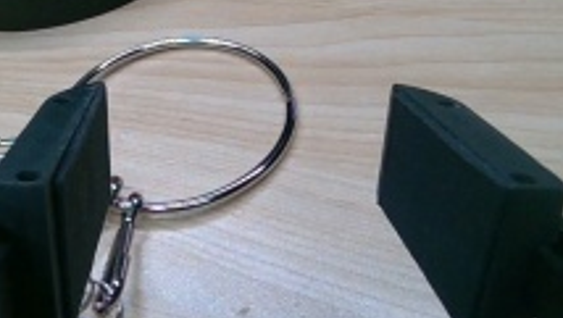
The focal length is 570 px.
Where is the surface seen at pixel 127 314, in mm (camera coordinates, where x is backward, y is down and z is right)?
(-151, 41, -41)

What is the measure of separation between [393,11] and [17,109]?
0.155 metres

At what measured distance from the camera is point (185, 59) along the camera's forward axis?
0.224m

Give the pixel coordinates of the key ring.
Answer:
(195, 127)

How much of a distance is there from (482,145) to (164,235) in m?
0.107

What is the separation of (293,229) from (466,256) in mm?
86

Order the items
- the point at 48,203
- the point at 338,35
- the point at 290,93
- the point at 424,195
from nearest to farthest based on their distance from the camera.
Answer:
the point at 48,203, the point at 424,195, the point at 290,93, the point at 338,35

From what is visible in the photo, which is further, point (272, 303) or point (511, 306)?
point (272, 303)

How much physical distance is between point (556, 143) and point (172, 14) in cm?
15.6

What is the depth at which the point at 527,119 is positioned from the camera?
191 mm

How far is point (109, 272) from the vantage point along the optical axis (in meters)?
0.156

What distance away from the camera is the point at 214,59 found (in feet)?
0.732

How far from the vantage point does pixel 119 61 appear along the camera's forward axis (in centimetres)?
22.4

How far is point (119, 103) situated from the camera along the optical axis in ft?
0.682

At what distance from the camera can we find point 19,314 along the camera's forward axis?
73mm

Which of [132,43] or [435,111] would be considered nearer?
[435,111]

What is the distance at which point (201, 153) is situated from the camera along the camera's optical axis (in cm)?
18.8

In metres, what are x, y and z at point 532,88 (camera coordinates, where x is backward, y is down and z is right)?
(-0.201, -0.024, 0.082)
